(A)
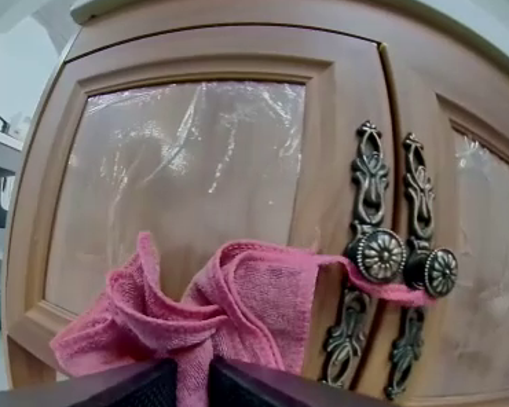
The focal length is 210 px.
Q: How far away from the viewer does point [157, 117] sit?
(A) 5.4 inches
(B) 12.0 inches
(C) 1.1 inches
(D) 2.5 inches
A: (A)
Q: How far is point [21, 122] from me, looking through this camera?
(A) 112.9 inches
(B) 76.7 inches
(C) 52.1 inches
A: (B)
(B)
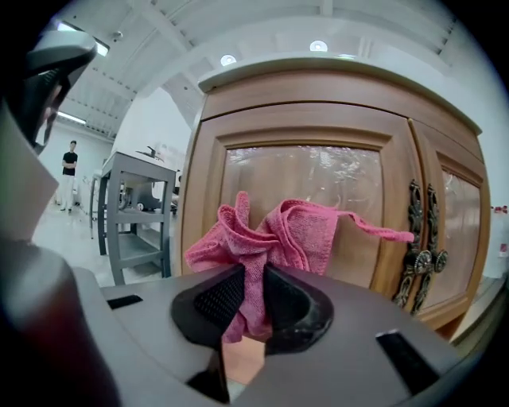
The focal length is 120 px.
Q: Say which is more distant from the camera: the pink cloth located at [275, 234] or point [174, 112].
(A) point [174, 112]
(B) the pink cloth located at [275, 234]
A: (A)
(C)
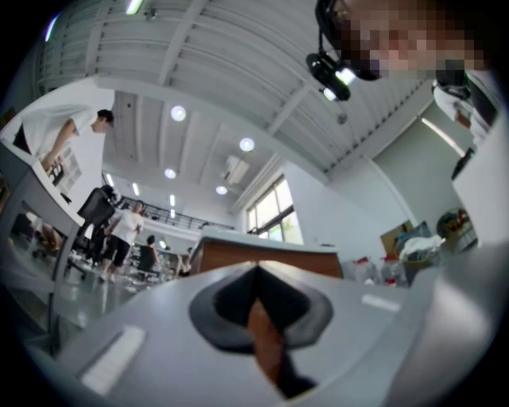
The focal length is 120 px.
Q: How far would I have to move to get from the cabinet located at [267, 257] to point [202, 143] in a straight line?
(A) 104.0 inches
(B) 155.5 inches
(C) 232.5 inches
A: (C)
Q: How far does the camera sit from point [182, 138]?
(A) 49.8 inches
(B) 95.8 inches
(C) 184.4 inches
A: (C)
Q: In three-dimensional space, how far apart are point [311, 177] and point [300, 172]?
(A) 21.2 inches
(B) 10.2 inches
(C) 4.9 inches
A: (A)
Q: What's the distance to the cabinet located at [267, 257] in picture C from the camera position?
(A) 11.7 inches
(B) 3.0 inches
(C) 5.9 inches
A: (A)
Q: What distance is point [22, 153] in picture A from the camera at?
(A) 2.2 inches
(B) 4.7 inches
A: (B)
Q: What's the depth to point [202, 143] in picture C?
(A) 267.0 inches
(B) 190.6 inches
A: (B)
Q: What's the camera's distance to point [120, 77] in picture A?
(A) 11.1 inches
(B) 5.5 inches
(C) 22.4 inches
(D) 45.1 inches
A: (B)
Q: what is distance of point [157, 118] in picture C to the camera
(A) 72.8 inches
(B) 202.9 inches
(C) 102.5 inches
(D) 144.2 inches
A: (D)
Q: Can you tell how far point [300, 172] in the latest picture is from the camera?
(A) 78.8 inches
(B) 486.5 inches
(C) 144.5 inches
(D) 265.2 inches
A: (C)
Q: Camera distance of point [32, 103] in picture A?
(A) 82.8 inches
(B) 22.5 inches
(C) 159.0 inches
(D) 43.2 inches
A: (A)
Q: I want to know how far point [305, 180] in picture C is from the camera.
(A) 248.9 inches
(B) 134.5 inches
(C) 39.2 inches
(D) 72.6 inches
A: (B)
